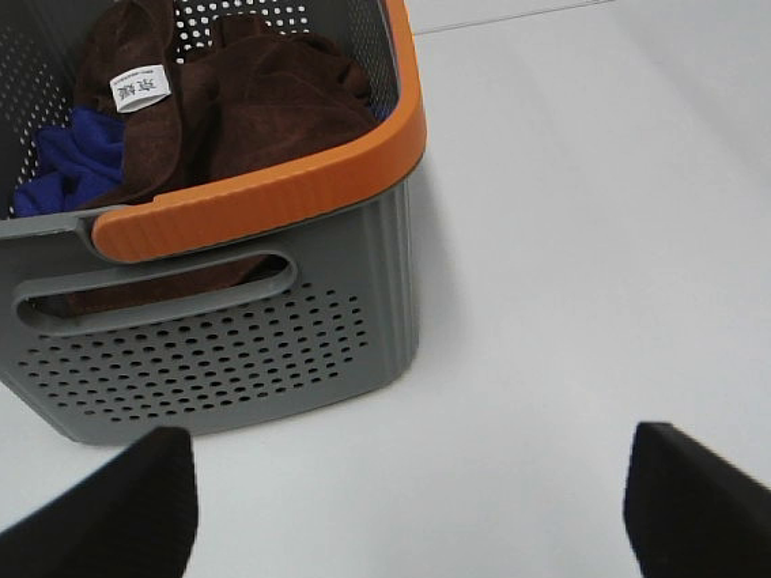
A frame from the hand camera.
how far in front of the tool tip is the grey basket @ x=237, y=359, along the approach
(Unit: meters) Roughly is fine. Approximately 0.22 m.
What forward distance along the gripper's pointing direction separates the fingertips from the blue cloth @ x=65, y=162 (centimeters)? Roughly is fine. 36 cm or so.
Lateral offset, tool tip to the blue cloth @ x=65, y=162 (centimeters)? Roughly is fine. It comes to 23 cm to the left.
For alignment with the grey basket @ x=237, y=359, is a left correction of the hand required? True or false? true
